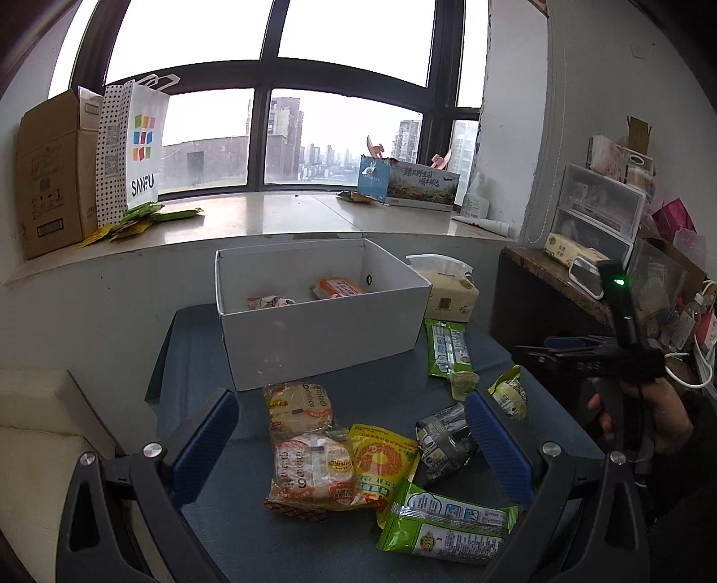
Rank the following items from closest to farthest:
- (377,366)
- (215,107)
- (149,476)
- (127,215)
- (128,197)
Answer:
(149,476) → (377,366) → (127,215) → (128,197) → (215,107)

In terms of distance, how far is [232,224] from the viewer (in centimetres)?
51.9

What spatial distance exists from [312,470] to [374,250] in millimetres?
400

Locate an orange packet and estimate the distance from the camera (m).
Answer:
(339, 287), 0.480 m

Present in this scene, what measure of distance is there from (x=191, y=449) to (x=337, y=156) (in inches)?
43.86

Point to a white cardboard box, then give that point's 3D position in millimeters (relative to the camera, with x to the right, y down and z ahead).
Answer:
(323, 332), at (-37, 27, 336)

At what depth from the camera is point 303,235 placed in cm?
50.1

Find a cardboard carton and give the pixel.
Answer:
(49, 171)

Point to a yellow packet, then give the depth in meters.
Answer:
(381, 462), 0.250 meters

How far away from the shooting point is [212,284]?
47.4 centimetres

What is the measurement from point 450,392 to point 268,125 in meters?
1.005

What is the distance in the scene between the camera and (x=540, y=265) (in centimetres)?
62.1

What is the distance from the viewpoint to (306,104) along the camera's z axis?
0.805 metres

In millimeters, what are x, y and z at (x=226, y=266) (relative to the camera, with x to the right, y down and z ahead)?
(-216, -76, 430)

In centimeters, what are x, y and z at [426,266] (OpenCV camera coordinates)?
(13.9, -8.5, 51.2)

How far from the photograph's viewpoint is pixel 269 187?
92.5cm

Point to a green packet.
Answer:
[444, 525]

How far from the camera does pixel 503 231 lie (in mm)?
756

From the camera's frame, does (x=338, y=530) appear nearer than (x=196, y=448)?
No

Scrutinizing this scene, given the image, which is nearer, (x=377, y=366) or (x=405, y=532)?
(x=405, y=532)

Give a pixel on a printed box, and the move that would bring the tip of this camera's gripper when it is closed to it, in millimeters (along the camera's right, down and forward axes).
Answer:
[412, 184], offset (200, -459, 716)

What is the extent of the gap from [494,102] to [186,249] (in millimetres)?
1043

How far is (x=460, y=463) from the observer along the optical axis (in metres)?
0.235
